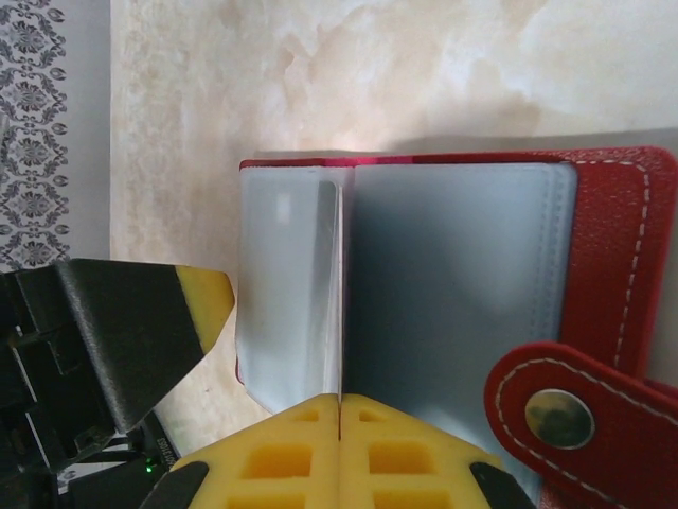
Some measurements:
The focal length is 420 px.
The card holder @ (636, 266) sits 69mm from the camera.
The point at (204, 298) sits 161mm from the camera.
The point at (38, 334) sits 129mm from the camera.
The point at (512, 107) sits 94mm from the camera.
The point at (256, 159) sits 191mm from the camera.
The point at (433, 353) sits 104mm from the camera.
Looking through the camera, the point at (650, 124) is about 74mm away.
